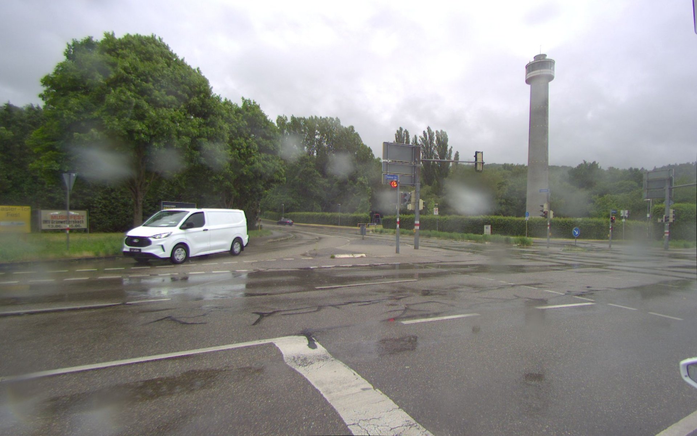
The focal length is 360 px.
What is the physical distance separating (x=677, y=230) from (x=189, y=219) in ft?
159

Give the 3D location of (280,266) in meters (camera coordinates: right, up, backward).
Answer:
(-2.32, -1.44, -11.72)

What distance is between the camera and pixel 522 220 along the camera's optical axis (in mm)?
48956

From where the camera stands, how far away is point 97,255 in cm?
1351

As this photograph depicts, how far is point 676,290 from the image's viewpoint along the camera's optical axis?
8311 mm

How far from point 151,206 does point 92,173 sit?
59.9ft

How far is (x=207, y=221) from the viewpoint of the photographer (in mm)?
14318

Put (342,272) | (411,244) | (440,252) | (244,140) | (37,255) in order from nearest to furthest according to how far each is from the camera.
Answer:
(342,272) < (37,255) < (440,252) < (411,244) < (244,140)

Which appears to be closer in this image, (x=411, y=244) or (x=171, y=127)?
(x=171, y=127)

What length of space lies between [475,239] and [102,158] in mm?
29921

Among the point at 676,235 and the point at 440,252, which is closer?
the point at 440,252

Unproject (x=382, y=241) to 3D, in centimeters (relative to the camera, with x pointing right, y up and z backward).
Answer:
(200, -132, -2301)

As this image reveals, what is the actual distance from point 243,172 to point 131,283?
35.0 ft

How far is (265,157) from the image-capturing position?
30.1 metres

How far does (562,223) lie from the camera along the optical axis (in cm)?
4691

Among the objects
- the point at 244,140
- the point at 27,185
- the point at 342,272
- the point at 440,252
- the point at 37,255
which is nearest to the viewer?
the point at 342,272

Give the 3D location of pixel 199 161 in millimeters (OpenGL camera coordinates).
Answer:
(-9648, 3588, -22772)

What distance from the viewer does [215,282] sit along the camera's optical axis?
14.0m

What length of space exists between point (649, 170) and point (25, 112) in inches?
2425

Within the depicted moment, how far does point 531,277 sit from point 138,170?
2082 centimetres

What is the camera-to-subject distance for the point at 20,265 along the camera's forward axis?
11.6m

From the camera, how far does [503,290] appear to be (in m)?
7.99

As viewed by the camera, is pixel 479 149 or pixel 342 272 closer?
pixel 342 272
